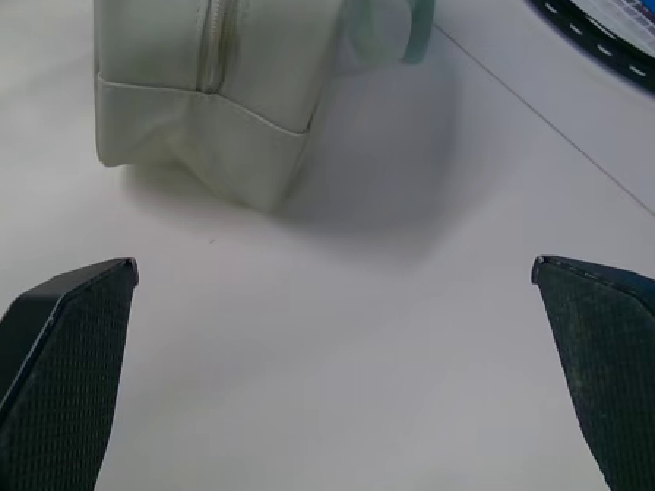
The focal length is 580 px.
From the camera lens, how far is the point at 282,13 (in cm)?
21.7

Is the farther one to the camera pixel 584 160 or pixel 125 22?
pixel 584 160

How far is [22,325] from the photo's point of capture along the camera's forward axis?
68 mm

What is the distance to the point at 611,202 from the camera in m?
0.362

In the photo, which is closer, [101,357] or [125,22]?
[101,357]

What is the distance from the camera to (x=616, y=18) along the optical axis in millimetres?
459

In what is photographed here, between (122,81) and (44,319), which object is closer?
(44,319)

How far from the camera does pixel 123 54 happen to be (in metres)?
0.222

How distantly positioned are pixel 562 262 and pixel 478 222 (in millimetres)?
230

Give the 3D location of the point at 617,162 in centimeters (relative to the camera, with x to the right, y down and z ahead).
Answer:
(18.6, -5.3, 38.6)

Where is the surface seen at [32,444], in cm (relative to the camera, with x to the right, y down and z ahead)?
(-3.2, 2.2, 6.1)

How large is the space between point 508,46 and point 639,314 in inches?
16.05

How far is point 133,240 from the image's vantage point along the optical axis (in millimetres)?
278

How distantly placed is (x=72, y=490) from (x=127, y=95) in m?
0.197

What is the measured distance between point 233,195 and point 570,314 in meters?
0.207

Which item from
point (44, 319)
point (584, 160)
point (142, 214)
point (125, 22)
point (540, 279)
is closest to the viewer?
point (44, 319)

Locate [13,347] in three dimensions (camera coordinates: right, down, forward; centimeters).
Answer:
(-3.6, 1.2, 6.4)

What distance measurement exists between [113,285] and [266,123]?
0.168m

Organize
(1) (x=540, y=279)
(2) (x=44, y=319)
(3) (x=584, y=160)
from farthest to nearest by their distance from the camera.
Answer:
(3) (x=584, y=160), (1) (x=540, y=279), (2) (x=44, y=319)

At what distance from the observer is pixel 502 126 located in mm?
384

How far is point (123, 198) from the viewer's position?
291 mm

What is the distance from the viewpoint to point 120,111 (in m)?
0.241
